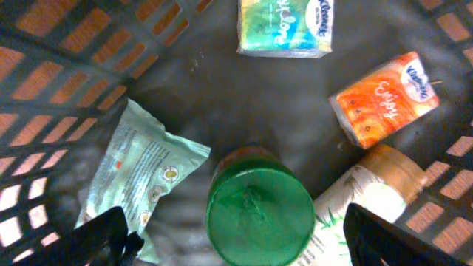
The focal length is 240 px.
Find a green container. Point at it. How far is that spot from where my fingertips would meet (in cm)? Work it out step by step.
Where the fingertips would meet: pixel (235, 218), depth ~ 9.5 cm
Green container: pixel (260, 207), depth ~ 14.3 cm
Ahead = object depth - fingertip depth = 14.3 - 9.5 = 4.8 cm
Right of the fingertips ~ 1.4 cm
Down from the fingertips ~ 1.0 cm
Total distance = sqrt(ahead**2 + right**2 + down**2) = sqrt(4.8**2 + 1.4**2 + 1.0**2) = 5.1 cm
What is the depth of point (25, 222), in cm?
18.9
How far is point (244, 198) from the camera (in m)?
0.14
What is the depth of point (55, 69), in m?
0.12
